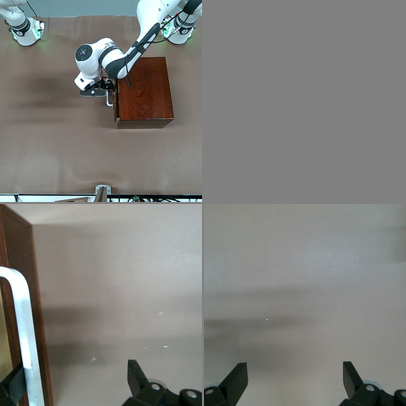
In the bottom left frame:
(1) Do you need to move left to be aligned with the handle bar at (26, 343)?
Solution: yep
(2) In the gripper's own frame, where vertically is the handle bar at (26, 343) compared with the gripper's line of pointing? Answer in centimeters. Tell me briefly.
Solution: You need 3.7 cm up.
